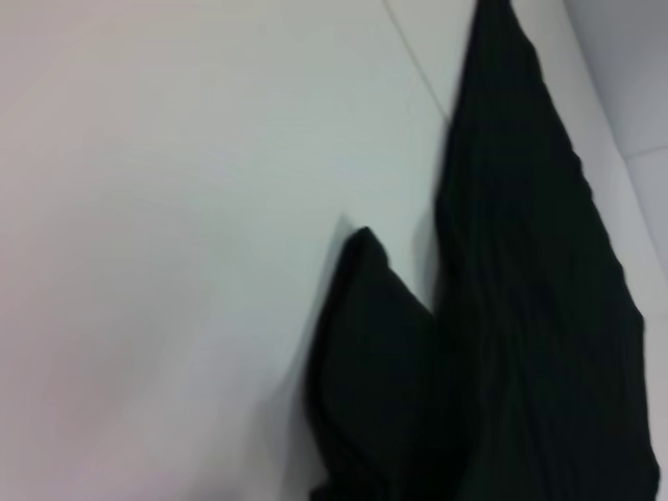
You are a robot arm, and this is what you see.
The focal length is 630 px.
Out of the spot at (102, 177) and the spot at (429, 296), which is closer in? The spot at (102, 177).
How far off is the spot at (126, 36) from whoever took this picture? 187 mm.
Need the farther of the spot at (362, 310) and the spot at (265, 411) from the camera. The spot at (362, 310).
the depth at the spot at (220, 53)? 223 mm.
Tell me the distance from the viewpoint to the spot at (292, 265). 231 mm.
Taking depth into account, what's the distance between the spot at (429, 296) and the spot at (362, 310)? 75 mm.
